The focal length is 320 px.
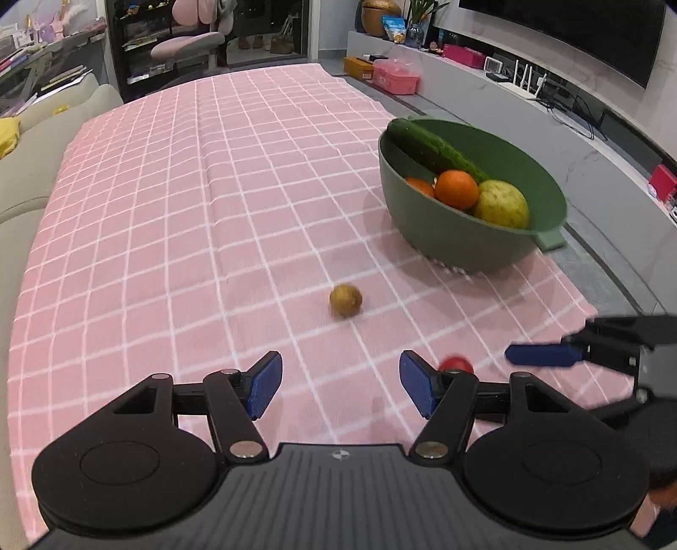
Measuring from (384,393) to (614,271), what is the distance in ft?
4.146

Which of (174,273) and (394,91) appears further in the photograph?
(394,91)

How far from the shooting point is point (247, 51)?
8.692ft

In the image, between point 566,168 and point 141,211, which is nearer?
point 141,211

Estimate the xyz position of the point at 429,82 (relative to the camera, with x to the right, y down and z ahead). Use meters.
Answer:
(0.540, -1.253, 1.646)

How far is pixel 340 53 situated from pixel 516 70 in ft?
5.722

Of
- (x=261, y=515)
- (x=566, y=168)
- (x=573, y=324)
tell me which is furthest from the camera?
(x=566, y=168)

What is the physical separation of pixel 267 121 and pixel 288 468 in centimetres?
52.8

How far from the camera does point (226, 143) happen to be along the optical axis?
416 millimetres

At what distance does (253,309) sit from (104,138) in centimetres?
56.2

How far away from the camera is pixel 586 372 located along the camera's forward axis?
22.3 centimetres

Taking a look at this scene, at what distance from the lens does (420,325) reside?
0.248 m

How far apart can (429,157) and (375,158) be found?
0.126 m

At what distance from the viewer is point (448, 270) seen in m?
0.287

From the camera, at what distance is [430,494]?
1.85 inches

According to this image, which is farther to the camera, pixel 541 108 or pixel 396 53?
pixel 396 53

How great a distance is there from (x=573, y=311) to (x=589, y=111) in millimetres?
1602

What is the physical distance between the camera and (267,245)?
0.291 meters

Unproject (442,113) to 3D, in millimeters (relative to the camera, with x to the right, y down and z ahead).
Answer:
(584, -994, 1608)

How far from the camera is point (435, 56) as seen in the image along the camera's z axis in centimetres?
154.8

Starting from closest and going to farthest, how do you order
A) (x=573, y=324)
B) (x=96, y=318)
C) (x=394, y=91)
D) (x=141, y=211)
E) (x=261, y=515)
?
1. (x=261, y=515)
2. (x=96, y=318)
3. (x=573, y=324)
4. (x=141, y=211)
5. (x=394, y=91)

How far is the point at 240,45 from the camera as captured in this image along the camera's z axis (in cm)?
281.2

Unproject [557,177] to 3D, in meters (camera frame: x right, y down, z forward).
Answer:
(1.011, -0.493, 1.187)
